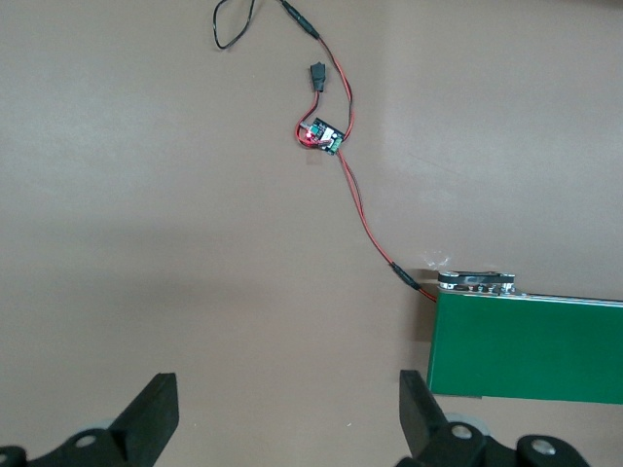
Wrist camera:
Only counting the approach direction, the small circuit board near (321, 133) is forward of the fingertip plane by 16 inches.
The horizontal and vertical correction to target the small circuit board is 1 inch to the right and 7 inches up.
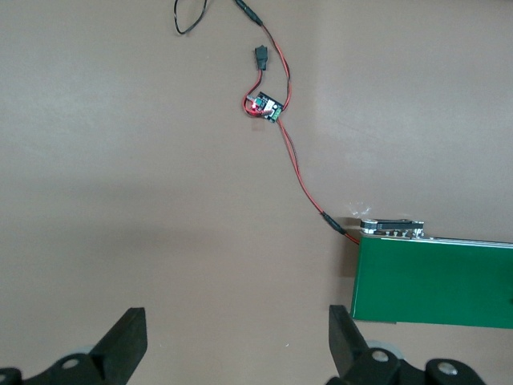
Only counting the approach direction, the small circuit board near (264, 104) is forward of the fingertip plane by 16 inches.
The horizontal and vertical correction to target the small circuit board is 1 inch to the right and 7 inches up.
